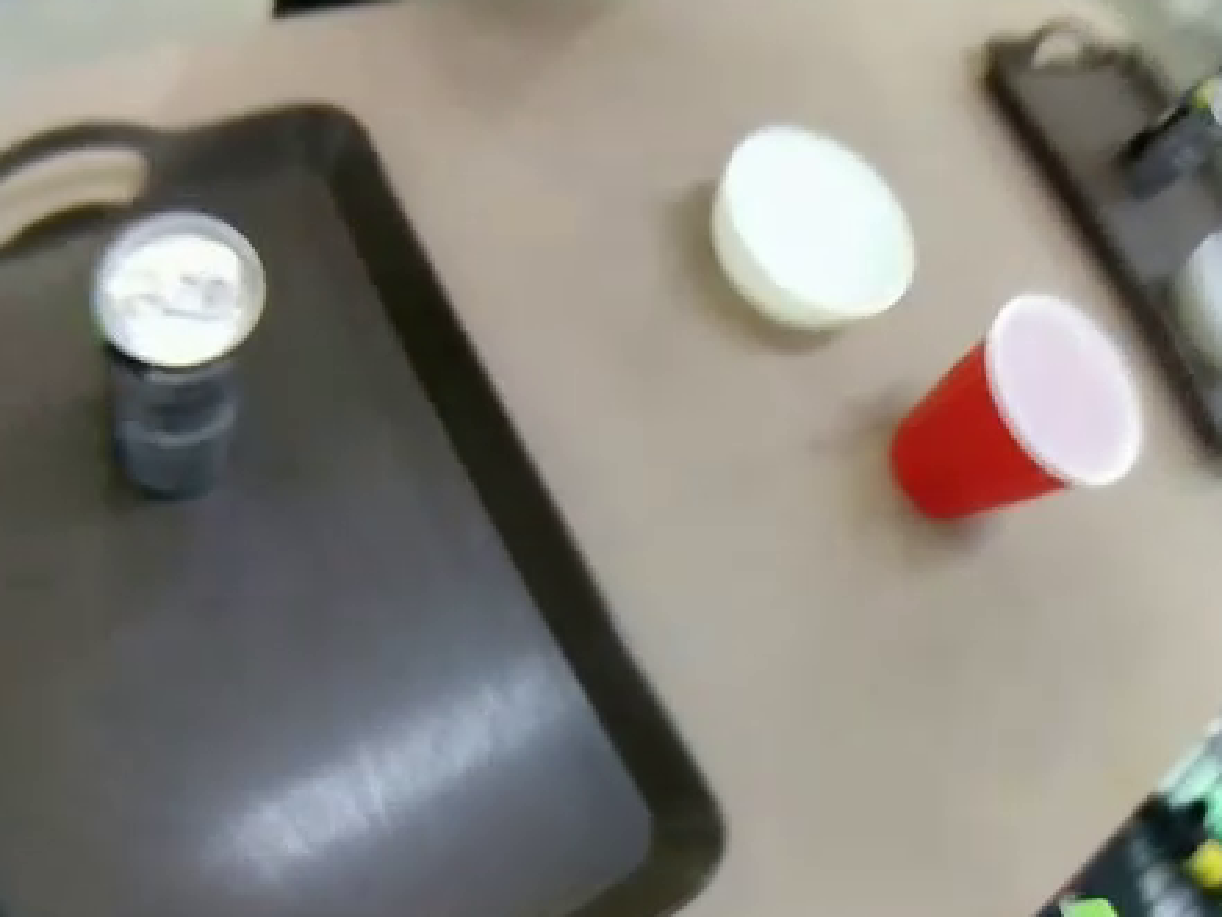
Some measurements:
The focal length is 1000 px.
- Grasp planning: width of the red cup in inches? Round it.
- 3 inches
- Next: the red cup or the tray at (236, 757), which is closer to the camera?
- the tray
